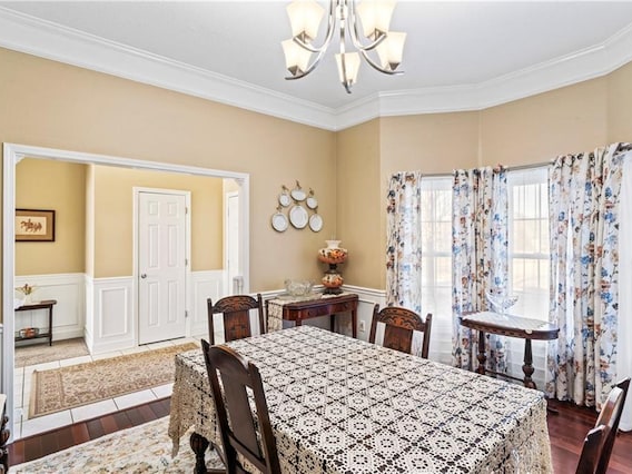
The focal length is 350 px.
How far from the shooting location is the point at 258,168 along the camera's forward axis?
3.85 meters

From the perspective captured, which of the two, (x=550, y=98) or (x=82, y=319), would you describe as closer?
(x=550, y=98)

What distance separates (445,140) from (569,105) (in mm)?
1100

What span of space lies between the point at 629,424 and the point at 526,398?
1930 mm

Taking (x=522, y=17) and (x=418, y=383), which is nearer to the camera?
(x=418, y=383)

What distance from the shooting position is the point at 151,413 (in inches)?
120

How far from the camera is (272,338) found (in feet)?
7.99

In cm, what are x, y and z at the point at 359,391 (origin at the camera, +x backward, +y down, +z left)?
(-158, 69, -20)

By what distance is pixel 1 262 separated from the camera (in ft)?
8.29

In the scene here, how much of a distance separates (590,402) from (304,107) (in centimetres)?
393

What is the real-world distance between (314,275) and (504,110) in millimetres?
2688

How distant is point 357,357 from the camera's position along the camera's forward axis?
2.04m

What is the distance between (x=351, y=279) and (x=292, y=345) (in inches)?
83.0

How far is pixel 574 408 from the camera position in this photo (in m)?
2.86

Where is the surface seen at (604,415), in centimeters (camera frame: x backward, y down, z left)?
(-98, 51, -82)

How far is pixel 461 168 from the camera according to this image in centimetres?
369

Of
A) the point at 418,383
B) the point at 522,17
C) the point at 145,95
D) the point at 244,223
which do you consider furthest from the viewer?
the point at 244,223

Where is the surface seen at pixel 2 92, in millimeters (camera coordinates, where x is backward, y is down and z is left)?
(-2539, -1001, 2174)

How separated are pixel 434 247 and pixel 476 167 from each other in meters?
0.94

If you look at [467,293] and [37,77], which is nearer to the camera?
[37,77]

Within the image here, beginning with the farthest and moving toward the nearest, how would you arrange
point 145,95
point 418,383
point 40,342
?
point 40,342 → point 145,95 → point 418,383

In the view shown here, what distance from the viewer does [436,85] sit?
3.60 m

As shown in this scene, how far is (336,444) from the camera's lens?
1171 mm
